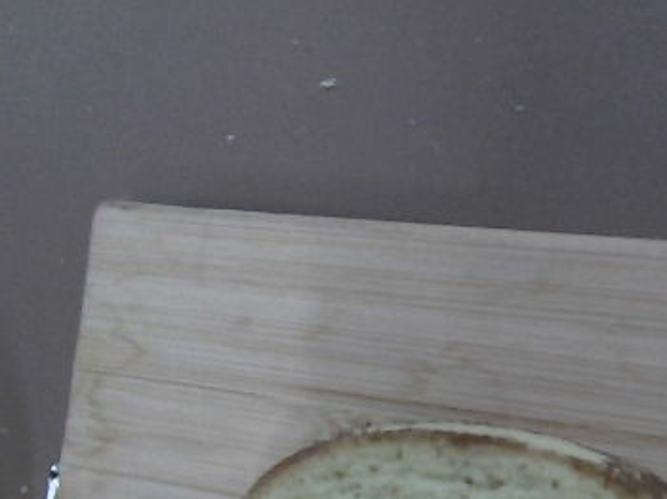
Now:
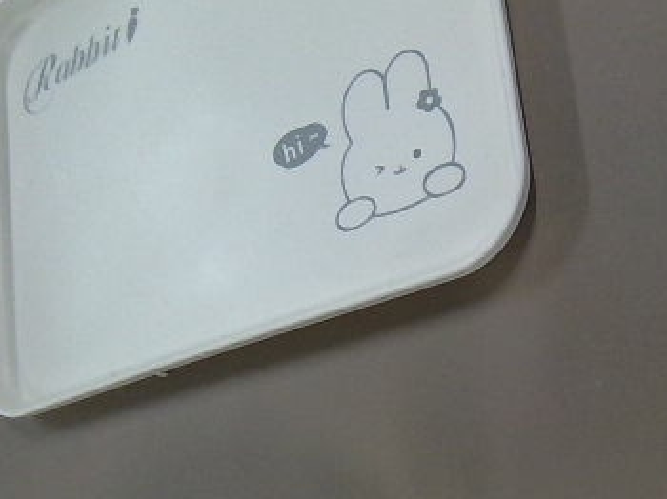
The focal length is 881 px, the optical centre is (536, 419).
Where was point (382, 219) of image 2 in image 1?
out of view
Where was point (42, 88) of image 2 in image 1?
out of view
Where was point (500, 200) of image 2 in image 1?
out of view
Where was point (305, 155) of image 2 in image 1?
out of view
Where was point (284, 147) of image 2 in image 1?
out of view
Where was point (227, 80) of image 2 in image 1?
out of view
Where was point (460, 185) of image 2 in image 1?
out of view
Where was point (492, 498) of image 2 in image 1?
out of view
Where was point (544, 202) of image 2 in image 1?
out of view
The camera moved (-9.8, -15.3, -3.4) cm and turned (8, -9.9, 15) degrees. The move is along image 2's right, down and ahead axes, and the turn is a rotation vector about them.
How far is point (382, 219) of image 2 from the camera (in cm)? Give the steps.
In image 1: out of view, so can't triangulate
Depth by eye ~ 34.5 cm
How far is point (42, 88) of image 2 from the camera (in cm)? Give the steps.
In image 1: out of view, so can't triangulate
Depth by eye ~ 45.3 cm
